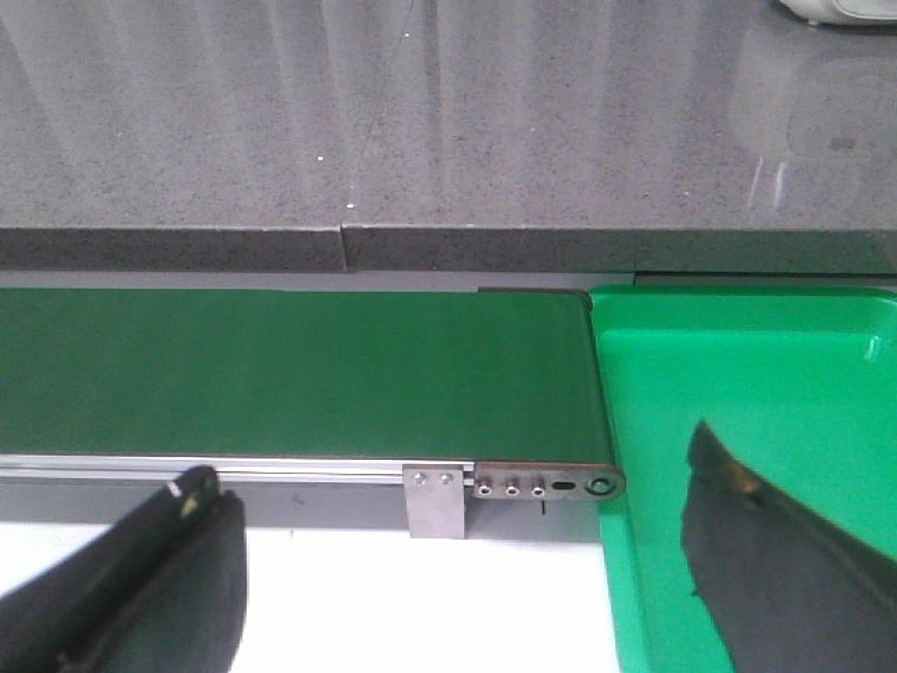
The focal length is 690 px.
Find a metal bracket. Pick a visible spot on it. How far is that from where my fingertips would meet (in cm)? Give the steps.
Where the fingertips would meet: at (461, 509), depth ≈ 11.7 cm
Metal bracket: at (435, 487), depth ≈ 38.5 cm
Forward = object depth − fingertip depth = 38.5 − 11.7 = 26.8 cm
Right of the fingertips ≈ -0.8 cm
Down from the fingertips ≈ 6.1 cm
Distance = √(forward² + right² + down²) = √(26.8² + (-0.8)² + 6.1²) = 27.5 cm
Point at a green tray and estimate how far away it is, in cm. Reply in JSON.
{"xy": [789, 370], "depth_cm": 51.7}
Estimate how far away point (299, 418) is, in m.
0.402
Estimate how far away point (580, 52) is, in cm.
78.9
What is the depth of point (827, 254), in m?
0.502
